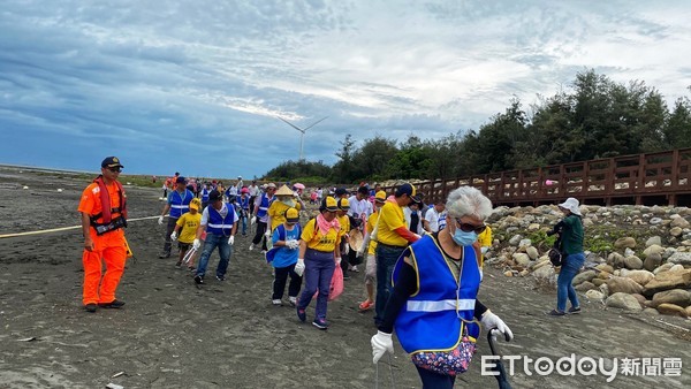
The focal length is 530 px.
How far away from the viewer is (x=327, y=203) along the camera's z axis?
7570 millimetres

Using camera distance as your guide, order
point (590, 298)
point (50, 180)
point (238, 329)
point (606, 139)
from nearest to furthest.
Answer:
1. point (238, 329)
2. point (590, 298)
3. point (606, 139)
4. point (50, 180)

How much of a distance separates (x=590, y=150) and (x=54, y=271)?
3940cm

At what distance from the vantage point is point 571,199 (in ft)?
31.0

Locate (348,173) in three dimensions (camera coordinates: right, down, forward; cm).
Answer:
(43, -316, 7812)

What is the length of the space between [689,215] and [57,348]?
16.2 meters

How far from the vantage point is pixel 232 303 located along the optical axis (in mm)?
8602

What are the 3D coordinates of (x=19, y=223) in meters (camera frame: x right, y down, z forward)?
(-10.82, 0.97, 17.47)

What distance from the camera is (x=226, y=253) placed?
10.2m

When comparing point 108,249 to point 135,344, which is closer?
point 135,344

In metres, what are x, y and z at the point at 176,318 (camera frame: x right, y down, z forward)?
(-2.36, 1.73, 7.36)

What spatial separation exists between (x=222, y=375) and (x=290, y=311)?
301 centimetres

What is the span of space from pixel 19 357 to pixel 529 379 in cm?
564

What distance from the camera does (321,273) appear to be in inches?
297

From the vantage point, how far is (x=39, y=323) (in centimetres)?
650

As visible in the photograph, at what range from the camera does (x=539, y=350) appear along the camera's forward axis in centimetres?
757

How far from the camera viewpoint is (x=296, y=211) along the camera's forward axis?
859 cm

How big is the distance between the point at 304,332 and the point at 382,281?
1292 millimetres

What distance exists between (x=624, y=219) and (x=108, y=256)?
15270 millimetres

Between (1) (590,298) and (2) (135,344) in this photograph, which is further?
(1) (590,298)

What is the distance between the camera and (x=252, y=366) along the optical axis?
226 inches

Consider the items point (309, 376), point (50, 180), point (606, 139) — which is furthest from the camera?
point (50, 180)
